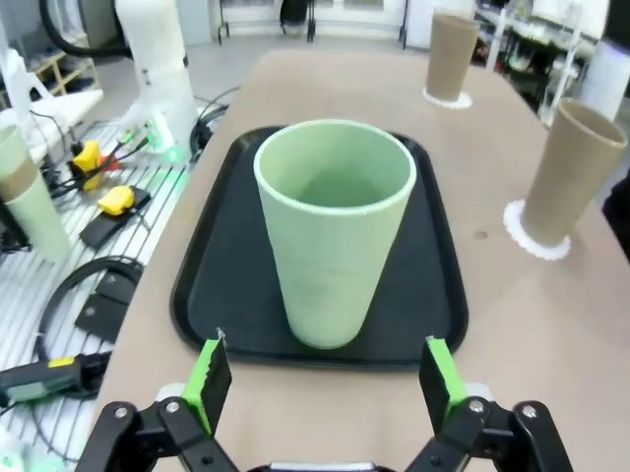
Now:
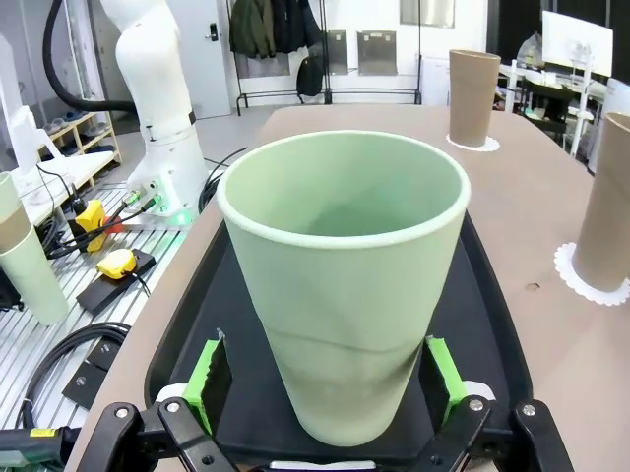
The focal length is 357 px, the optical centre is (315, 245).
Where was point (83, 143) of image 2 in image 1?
[62, 77]
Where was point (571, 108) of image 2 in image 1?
[556, 63]
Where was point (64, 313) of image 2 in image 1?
[67, 249]
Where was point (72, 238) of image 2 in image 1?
[69, 178]
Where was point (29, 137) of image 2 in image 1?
[21, 82]
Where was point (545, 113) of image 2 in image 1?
[530, 64]
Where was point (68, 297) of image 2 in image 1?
[70, 234]
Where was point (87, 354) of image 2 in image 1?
[94, 286]
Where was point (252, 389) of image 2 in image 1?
[254, 306]
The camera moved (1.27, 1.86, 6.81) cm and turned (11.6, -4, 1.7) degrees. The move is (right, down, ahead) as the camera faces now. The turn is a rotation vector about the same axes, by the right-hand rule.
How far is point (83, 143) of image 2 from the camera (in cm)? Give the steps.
In image 1: (62, 77)
Lens distortion: too large to triangulate
Depth by eye ≈ 264.9 cm
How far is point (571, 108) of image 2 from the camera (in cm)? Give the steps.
In image 1: (556, 63)
Lens distortion: too large to triangulate
Depth by eye ≈ 215.9 cm
